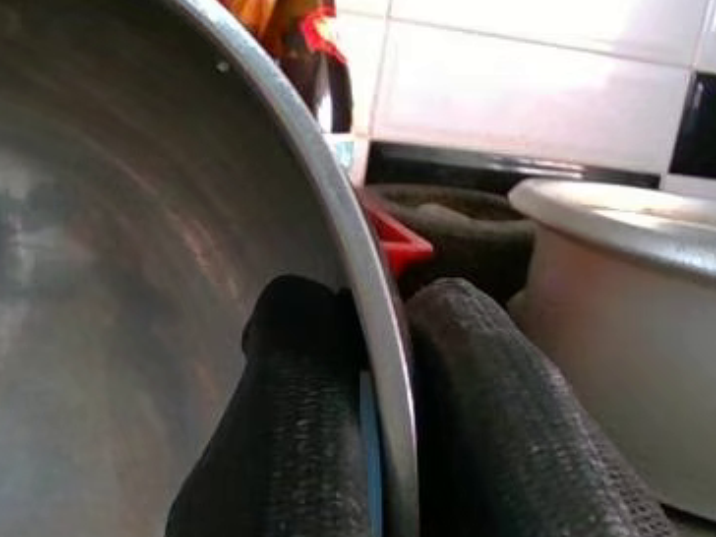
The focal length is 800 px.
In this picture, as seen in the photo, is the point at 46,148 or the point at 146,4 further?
the point at 46,148

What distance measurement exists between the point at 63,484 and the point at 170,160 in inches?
2.11

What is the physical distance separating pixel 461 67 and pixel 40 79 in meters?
0.609

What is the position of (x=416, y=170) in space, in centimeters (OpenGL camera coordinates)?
(5.1, 8.6, -70.7)

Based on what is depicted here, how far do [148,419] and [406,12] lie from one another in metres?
0.598

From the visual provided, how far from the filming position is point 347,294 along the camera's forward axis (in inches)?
3.45

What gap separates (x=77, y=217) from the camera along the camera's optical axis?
128 millimetres

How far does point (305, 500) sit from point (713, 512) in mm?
356

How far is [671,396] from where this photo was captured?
0.357m

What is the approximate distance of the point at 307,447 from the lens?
6.3cm

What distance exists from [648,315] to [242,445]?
322 millimetres

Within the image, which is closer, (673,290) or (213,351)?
(213,351)

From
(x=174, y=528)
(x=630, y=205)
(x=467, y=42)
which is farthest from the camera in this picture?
(x=467, y=42)

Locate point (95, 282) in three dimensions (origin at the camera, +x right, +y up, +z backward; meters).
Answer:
(-0.043, -0.002, -0.128)

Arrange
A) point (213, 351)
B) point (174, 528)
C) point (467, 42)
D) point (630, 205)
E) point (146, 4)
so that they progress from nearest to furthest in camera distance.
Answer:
point (174, 528) < point (146, 4) < point (213, 351) < point (630, 205) < point (467, 42)

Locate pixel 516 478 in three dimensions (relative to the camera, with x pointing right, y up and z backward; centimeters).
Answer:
(1.2, -1.6, -6.3)

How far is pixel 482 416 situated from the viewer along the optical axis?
0.069 meters

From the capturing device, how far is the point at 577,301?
387mm

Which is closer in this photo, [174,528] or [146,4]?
[174,528]

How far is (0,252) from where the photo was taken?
0.130 m

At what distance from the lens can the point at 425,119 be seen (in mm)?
700

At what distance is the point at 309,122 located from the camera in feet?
0.275

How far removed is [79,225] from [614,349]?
0.968 ft
